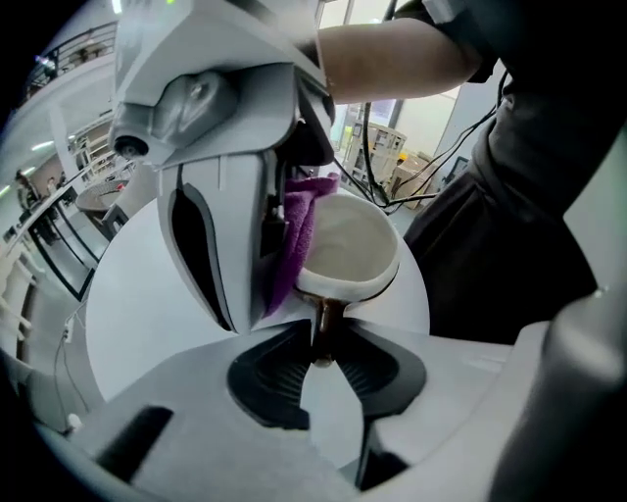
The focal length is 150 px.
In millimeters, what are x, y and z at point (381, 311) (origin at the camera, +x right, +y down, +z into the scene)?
(79, 77, 167)

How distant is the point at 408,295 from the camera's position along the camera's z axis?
0.613 feet

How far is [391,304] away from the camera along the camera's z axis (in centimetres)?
17.4

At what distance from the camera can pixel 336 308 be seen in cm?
7.5

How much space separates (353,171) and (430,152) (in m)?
1.57

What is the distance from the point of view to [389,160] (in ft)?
5.49

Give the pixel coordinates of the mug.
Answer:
(348,246)

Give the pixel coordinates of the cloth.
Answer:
(299, 226)

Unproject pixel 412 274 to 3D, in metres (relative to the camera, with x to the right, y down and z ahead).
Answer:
(0.155, 0.040, 0.214)

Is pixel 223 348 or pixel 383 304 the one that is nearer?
pixel 223 348

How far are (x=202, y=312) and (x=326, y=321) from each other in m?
0.14

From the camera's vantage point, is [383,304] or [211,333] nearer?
[211,333]

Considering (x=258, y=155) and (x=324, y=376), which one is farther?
(x=324, y=376)

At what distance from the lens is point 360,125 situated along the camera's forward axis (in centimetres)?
150.2

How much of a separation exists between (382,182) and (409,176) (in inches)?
16.36

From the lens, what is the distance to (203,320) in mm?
121

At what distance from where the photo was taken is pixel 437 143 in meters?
1.78

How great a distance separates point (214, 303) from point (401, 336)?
0.11m

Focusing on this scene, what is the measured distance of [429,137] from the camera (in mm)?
1812
